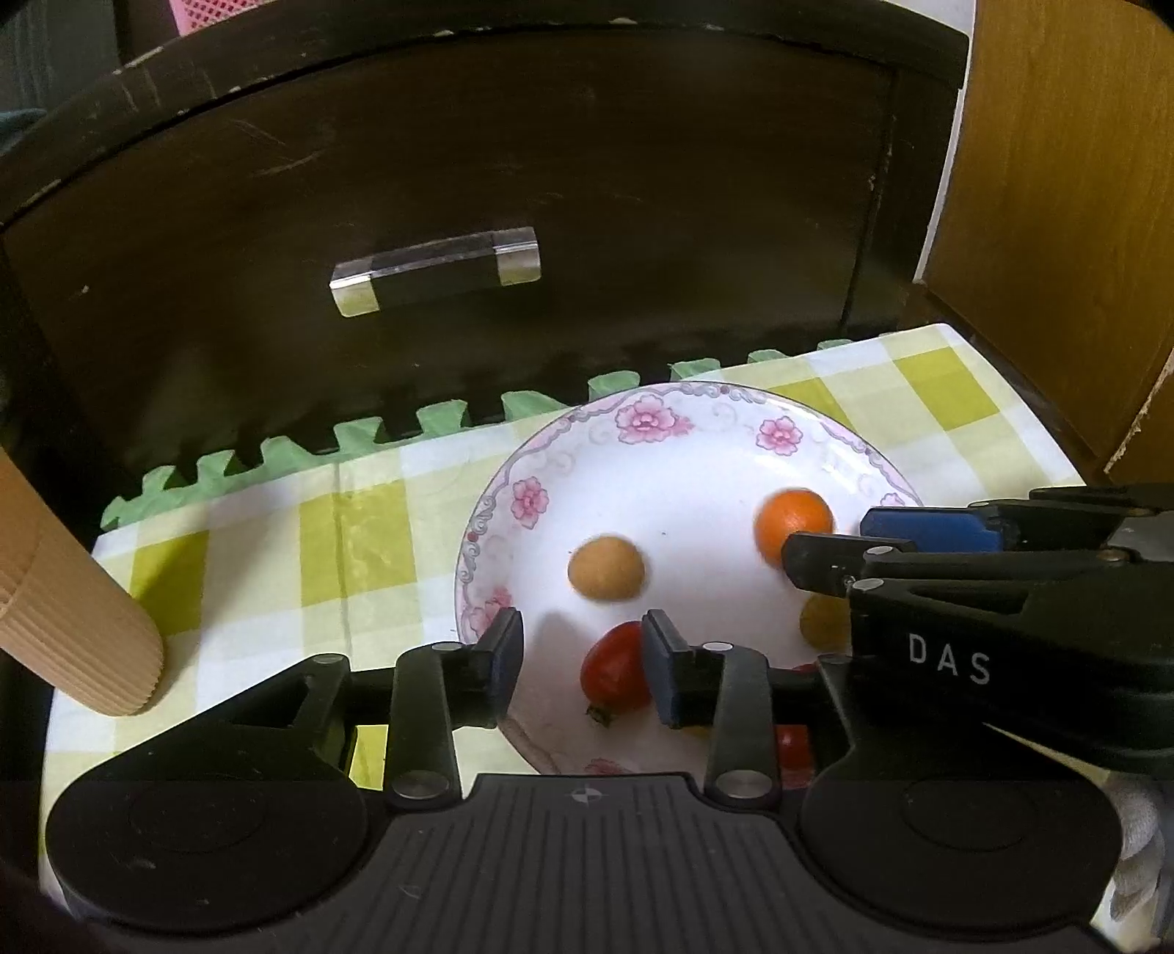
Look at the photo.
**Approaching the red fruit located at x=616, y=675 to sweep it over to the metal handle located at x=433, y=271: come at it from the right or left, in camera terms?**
right

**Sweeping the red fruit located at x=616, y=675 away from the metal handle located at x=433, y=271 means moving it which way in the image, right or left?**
right

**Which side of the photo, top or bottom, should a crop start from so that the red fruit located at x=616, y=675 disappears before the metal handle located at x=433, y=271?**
bottom

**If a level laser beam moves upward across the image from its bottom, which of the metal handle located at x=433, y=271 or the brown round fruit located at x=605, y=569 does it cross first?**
the brown round fruit

